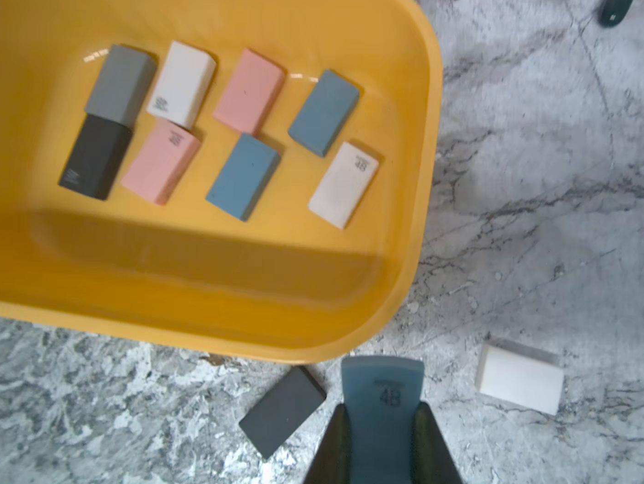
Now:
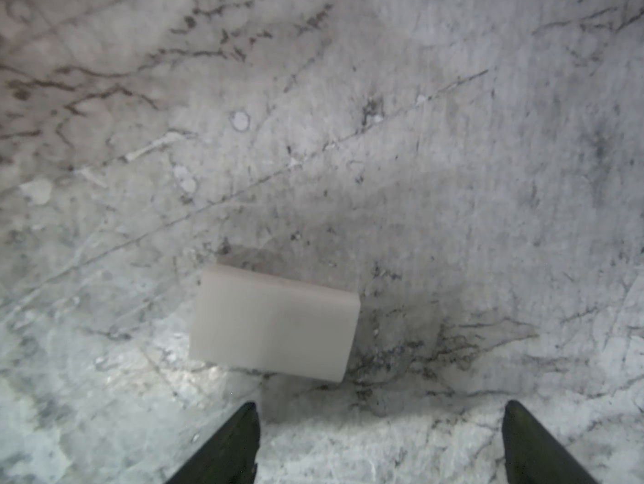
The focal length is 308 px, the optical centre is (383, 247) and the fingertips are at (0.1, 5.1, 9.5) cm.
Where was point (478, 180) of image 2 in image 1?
[617, 304]
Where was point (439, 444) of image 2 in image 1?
[612, 475]
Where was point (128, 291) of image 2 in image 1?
[443, 356]
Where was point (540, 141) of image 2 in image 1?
out of view
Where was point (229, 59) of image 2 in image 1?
[494, 250]
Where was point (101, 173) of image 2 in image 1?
[438, 299]
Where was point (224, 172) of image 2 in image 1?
[489, 299]
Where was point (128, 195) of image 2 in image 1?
[448, 309]
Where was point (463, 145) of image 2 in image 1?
[607, 285]
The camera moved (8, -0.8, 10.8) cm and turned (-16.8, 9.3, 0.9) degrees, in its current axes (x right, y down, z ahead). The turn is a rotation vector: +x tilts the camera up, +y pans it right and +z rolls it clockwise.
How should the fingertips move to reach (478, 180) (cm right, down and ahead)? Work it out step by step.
Match in image 1: (617, 304)
Lens distortion: small
Corrected for the turn = (617, 304) rotated by (16.8, -9.3, -0.9) degrees = (545, 209)
Parallax in x = 545 - 478 = 67 px
Pixels from centre = 545 - 383 = 162 px
Depth = (focal length × move right - pixels from centre × move ahead) / parallax = (308 × 8 - 162 × 10.8) / 67 = (2464 - 1749.6) / 67 = 714.4 / 67 = 10.7 cm
Right of the camera ≈ 3.3 cm
Down from the camera ≈ -2.1 cm
Offset = (right, down, depth) - fingertips = (3.3, -2.1, 10.7) - (0.1, 5.1, 9.5) = (3.2, -7.2, 1.2) cm
Would the fingertips close on that exact spot? no
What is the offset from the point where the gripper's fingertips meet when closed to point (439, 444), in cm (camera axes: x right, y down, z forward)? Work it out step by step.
Match in image 1: (612, 475)
Lens distortion: small
Corrected for the turn = (612, 475) rotated by (16.8, -9.3, -0.9) degrees = (520, 342)
Parallax in y = 342 - 444 = -102 px
Pixels from centre = 342 - 247 = 95 px
Depth = (focal length × move down - pixels from centre × move ahead) / parallax = (308 × (-0.8) - 95 × 10.8) / (-102) = (-246.4 - 1026) / (-102) = -1272.4 / (-102) = 12.5 cm
Right of the camera ≈ 2.3 cm
Down from the camera ≈ 7.4 cm
Offset = (right, down, depth) - fingertips = (2.3, 7.4, 12.5) - (0.1, 5.1, 9.5) = (2.2, 2.3, 3.0) cm
Would the fingertips close on that exact spot? no
